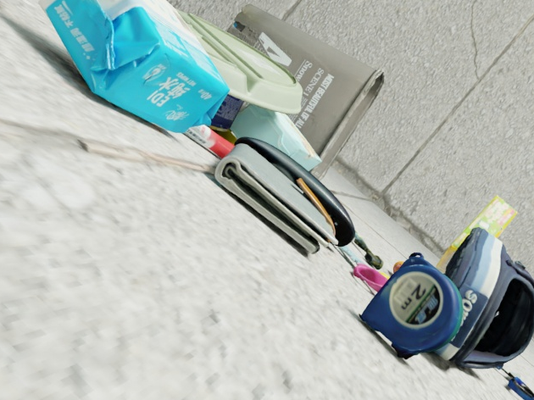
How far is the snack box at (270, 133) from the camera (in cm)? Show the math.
Edges: (234, 120), (321, 160)
Actual span parallel to the image plane ≈ 11.2 cm
Span in the image = √((321 − 234)² + (160 − 120)²) = 96 px
Focal length ≈ 780 px
Depth = focal length × actual span ÷ span in the image = 780 × 11.2 ÷ 96 = 91.0 cm
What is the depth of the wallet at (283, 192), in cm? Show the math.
Edges: (224, 157), (331, 244)
Actual span parallel to the image plane ≈ 10.9 cm
Span in the image = √((331 − 224)² + (244 − 157)²) = 138 px
Depth = focal length × actual span ÷ span in the image = 780 × 10.9 ÷ 138 = 61.6 cm
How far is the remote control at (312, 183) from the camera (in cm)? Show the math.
Edges: (245, 137), (352, 240)
Actual span parallel to the image plane ≈ 13.3 cm
Span in the image = √((352 − 245)² + (240 − 137)²) = 149 px
Depth = focal length × actual span ÷ span in the image = 780 × 13.3 ÷ 149 = 69.6 cm
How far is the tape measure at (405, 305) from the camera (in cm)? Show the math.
Edges: (449, 278), (389, 341)
Actual span parallel to the image plane ≈ 5.4 cm
Span in the image = √((449 − 389)² + (341 − 278)²) = 87 px
Depth = focal length × actual span ÷ span in the image = 780 × 5.4 ÷ 87 = 48.4 cm
